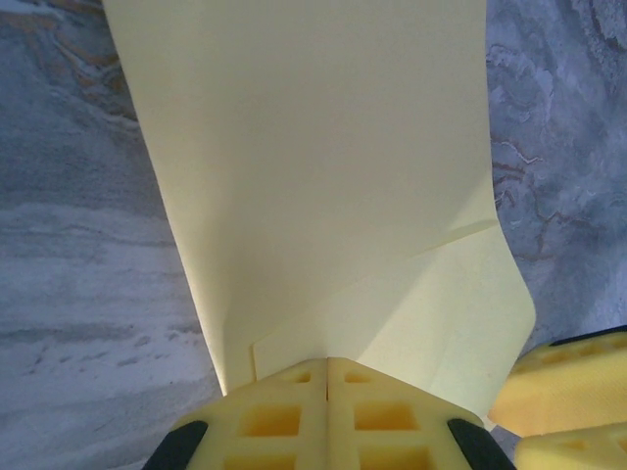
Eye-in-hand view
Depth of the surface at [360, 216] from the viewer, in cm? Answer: Its depth is about 9.1 cm.
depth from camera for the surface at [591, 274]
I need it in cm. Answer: Close to 17.9 cm.
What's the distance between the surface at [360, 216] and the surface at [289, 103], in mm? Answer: Straight line: 31 mm.
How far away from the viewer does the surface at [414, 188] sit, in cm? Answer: 10.0 cm, roughly.
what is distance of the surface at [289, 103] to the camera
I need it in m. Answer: The camera is 0.075 m from the surface at [289, 103].
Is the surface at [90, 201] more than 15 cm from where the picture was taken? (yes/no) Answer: No.
